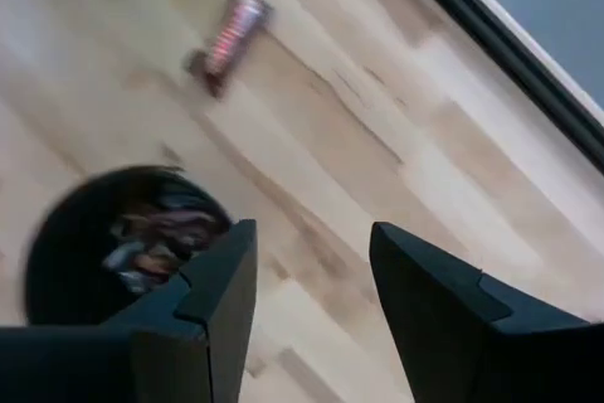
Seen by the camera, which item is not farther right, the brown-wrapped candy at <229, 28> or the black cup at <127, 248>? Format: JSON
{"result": "the black cup"}
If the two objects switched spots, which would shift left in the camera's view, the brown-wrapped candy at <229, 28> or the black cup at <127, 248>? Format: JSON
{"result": "the brown-wrapped candy"}
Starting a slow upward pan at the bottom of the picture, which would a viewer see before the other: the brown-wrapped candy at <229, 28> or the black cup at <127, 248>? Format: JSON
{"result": "the black cup"}
